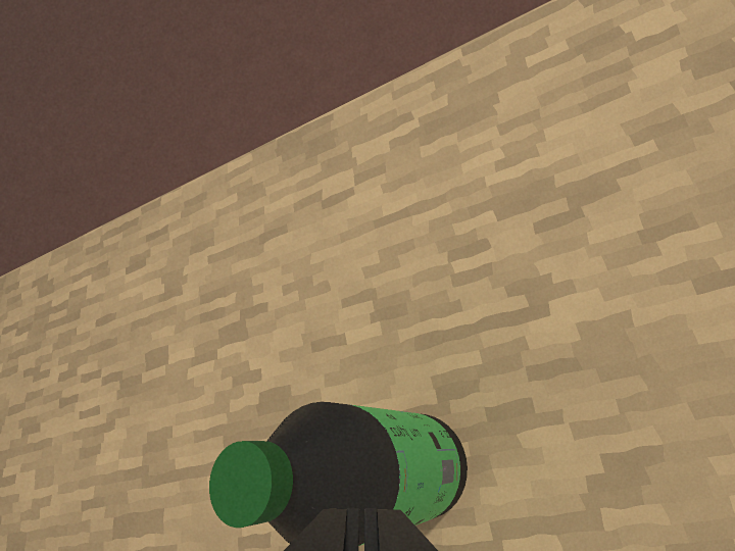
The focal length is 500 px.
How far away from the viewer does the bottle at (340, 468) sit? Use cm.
20.7 cm
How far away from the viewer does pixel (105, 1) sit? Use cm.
229.5 cm
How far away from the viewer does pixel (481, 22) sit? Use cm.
126.2 cm
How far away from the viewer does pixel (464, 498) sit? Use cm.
31.6 cm
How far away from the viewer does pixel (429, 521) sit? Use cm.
32.2 cm
